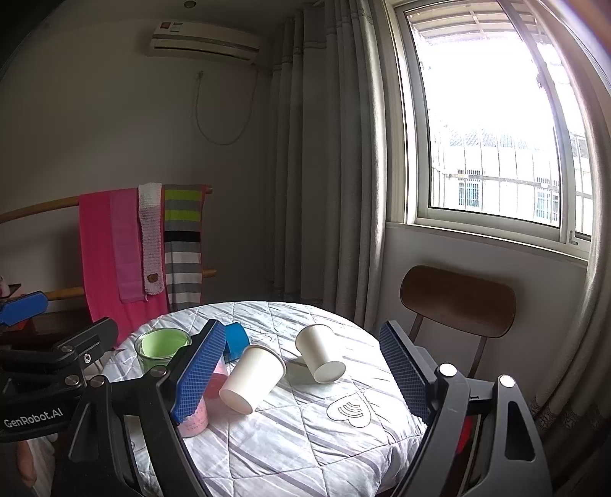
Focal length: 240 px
whats closer to the camera pixel <158, 313> or pixel <385, 101>

Pixel <385, 101>.

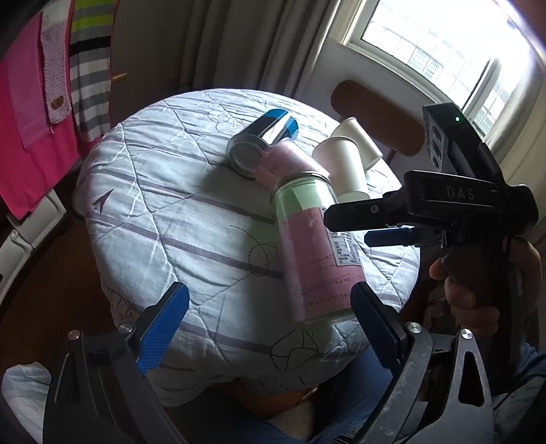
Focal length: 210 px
whats closer to the camera pixel <310, 171> or pixel <344, 111>

Pixel <310, 171>.

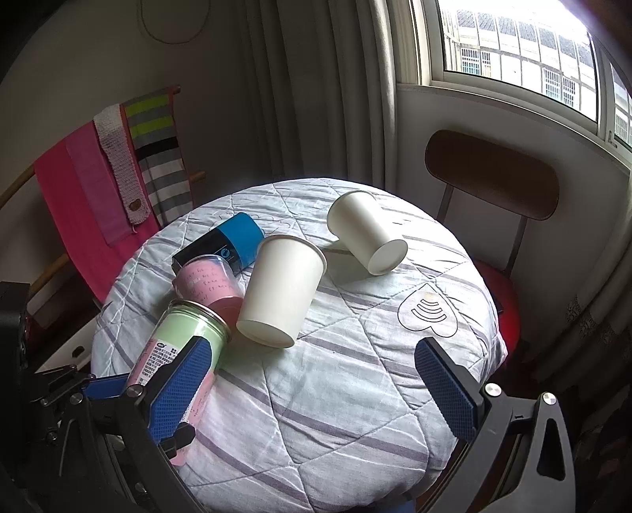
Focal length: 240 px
whats closer to the camera pixel <315, 217> or pixel <279, 127>

Pixel <315, 217>.

